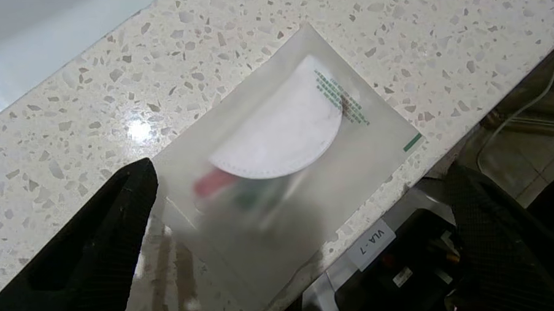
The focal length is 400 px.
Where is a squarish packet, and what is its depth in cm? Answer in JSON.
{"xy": [282, 153], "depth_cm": 15.9}
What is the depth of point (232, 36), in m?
0.165
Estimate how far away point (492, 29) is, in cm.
17.6
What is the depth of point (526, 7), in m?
0.179
